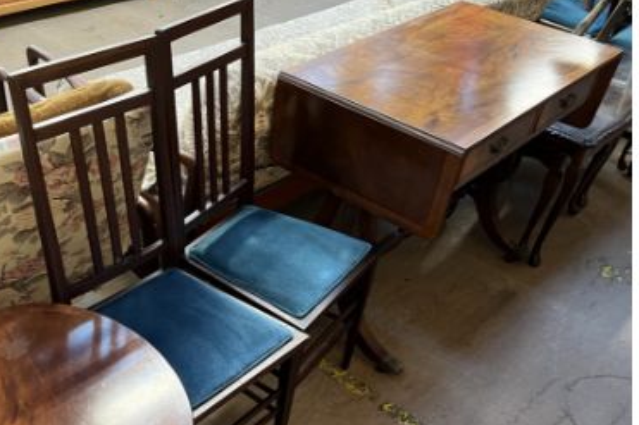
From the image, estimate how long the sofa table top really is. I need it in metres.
Maybe 0.83 m.
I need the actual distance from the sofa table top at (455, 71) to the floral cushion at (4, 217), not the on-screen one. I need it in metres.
Straight line: 1.16 m.
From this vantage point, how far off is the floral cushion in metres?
Looks like 1.80 m.
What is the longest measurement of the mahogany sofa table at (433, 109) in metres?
Approximately 0.86 m.
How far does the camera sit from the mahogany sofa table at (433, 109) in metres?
It's 2.09 m away.
